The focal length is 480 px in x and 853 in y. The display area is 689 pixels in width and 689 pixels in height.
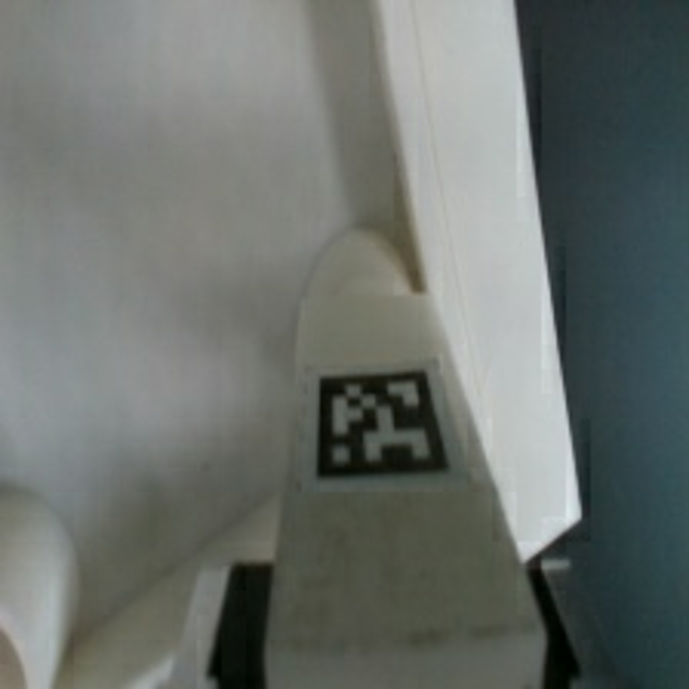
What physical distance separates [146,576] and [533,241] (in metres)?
0.129

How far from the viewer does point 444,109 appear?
10.8 centimetres

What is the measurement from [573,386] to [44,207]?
159 millimetres

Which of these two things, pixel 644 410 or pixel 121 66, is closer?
pixel 121 66

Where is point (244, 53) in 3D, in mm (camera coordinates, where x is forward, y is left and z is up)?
(126, 27, 42)

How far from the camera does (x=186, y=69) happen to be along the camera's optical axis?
126mm

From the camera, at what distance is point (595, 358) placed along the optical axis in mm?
155

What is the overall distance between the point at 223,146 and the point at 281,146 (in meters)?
0.016

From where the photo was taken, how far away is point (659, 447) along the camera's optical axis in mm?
164

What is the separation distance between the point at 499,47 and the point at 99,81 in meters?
0.099

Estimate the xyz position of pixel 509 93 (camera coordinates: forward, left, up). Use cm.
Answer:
(10.9, -3.6, 3.1)

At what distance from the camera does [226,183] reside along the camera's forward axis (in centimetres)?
13.3

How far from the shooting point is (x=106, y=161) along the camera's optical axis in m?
0.129

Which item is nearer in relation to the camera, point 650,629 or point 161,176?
point 161,176

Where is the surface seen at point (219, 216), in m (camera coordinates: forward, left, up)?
(0.135, 0.036, 0.019)

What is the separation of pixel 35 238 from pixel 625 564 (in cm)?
19.8

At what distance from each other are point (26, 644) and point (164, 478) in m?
0.045

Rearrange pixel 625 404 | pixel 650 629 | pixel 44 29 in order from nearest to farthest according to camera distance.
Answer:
pixel 44 29 → pixel 625 404 → pixel 650 629

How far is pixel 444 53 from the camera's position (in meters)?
0.106

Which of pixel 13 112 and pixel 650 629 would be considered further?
pixel 650 629

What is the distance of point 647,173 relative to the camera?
0.144 m

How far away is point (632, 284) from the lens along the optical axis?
0.496 feet

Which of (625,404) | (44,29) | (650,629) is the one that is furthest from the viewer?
(650,629)
